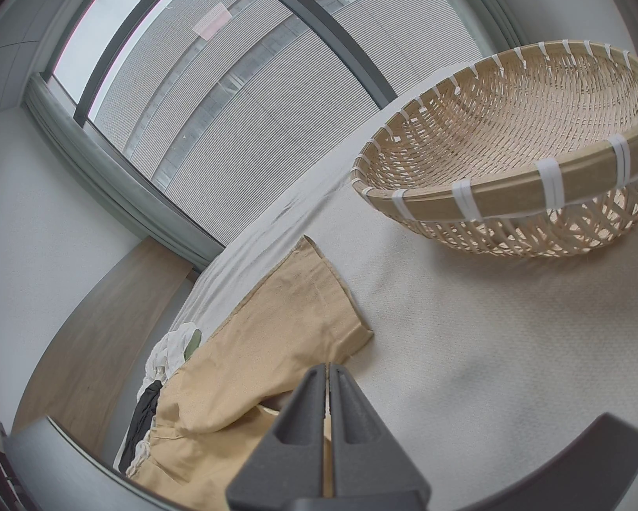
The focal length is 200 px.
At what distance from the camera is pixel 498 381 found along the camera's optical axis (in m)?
0.065

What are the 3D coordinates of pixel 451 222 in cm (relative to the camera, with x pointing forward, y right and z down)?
(7.5, 5.6, -1.4)

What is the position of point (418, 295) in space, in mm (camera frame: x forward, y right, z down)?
(133, 70, 28)

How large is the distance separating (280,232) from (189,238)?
101.8 centimetres

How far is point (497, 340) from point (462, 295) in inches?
1.42

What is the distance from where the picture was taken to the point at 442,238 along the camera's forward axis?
0.315 feet

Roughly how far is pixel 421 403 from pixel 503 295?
75 mm

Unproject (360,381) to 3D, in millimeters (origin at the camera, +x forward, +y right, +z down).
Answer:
(124, 28, 87)

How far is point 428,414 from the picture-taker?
8.1 centimetres

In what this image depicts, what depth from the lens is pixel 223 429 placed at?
0.444ft

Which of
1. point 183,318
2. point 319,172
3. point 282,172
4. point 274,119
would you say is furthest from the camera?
point 282,172

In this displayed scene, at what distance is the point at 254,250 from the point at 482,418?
577 mm

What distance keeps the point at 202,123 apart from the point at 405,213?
1305mm

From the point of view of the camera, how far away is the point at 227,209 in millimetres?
1186

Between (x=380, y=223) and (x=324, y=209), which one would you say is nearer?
(x=380, y=223)

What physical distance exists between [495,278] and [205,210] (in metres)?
1.403

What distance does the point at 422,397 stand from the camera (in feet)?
0.292

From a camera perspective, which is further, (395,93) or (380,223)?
(395,93)

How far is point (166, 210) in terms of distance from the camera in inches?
42.94

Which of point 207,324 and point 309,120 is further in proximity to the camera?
point 309,120

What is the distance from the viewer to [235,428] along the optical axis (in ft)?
0.434

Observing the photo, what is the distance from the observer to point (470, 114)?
0.594 feet

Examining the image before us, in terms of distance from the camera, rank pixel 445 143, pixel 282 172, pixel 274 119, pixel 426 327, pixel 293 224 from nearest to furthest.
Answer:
pixel 426 327, pixel 445 143, pixel 293 224, pixel 274 119, pixel 282 172
